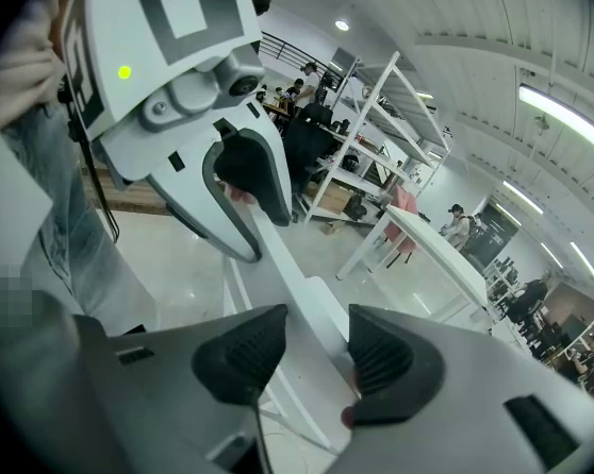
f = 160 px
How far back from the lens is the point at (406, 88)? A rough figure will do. 105 cm.
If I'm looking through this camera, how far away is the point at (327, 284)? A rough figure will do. 133 cm.
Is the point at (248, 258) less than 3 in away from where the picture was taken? No.
